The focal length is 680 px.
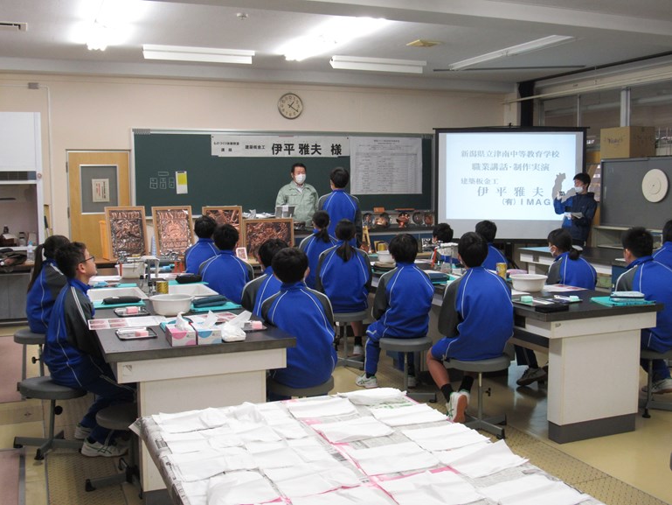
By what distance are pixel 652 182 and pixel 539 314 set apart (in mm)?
4512

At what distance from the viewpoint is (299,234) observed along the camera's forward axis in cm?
809

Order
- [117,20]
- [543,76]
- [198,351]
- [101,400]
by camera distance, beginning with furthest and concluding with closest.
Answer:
[543,76] → [117,20] → [101,400] → [198,351]

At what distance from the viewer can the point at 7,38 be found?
6.60 m

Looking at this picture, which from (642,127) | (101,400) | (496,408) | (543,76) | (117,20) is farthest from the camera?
(543,76)

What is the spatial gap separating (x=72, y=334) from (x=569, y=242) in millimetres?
3369

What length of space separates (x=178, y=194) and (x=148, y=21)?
9.29ft

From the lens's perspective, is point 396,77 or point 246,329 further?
point 396,77

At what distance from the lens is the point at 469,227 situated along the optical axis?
832cm

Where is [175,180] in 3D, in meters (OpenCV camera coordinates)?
(-2.00, -0.89, 8.47)

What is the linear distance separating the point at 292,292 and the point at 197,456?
1.62m

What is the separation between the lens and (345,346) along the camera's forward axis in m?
5.59

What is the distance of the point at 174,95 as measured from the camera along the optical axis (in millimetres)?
8460

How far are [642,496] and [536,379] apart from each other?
1625mm

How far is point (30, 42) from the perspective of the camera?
22.4ft

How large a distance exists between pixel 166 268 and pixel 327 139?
13.1 feet

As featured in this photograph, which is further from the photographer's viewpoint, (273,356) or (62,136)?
(62,136)

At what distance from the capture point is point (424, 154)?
9774mm

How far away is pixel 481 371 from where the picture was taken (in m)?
3.91

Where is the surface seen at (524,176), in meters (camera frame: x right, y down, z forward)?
(2.26, -0.91, 8.17)

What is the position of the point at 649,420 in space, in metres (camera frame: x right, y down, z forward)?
(1.98, 1.06, 4.31)

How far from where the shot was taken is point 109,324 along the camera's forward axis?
340 centimetres
